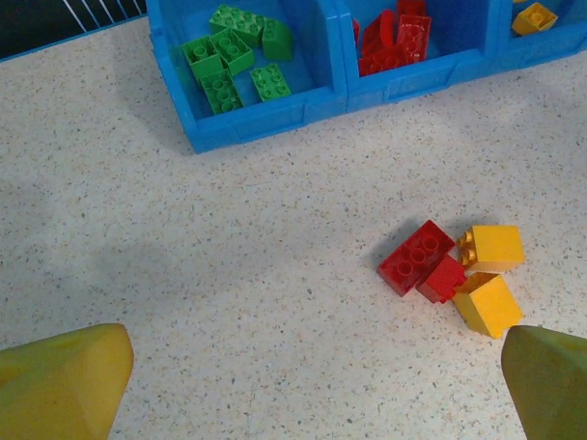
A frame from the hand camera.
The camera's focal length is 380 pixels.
### Suppose someone mistakenly exchanged the positions of the green brick located at x=268, y=80 and the red lego located at x=417, y=257. Would the green brick located at x=268, y=80 end up on the right or left of the red lego located at x=417, y=257 from this camera's view?
right

### If a robot that mixes up left and right were told to grab the one on the right in this view, which of the green brick located at x=268, y=80 or the red lego located at x=417, y=257 would it grab?
the green brick

### If only the right half of the picture were kept, would the part of the bright-blue plastic tray located at x=473, y=11 be cropped out?
no

